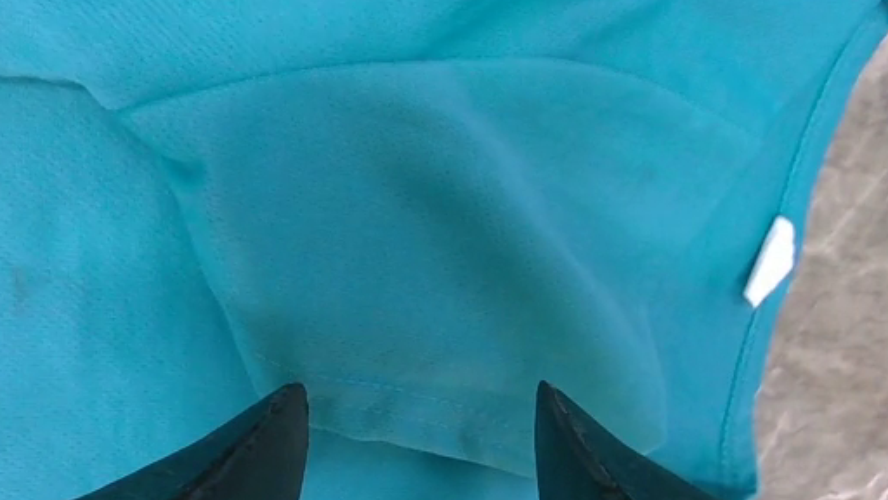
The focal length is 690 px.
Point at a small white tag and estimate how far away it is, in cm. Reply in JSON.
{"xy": [772, 268], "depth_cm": 22.1}
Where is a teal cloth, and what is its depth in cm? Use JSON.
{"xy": [418, 164], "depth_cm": 15.5}
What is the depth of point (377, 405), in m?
0.174
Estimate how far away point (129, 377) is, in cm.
15.6
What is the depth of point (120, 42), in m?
0.128
